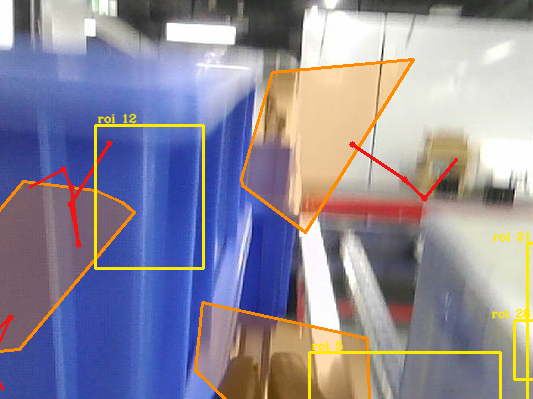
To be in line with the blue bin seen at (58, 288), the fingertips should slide 65 millimeters to the left.
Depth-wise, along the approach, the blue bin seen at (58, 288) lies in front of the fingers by 67 millimeters.
